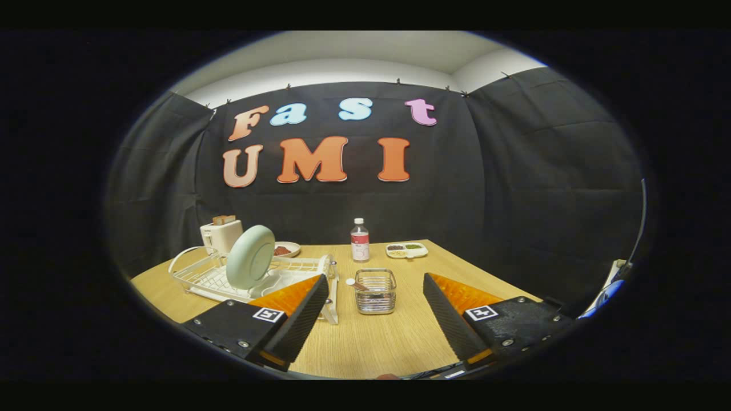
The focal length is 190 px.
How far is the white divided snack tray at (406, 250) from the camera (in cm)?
75.1
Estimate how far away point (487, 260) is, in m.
0.89
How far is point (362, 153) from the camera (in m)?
0.86
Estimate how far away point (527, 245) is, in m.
0.66
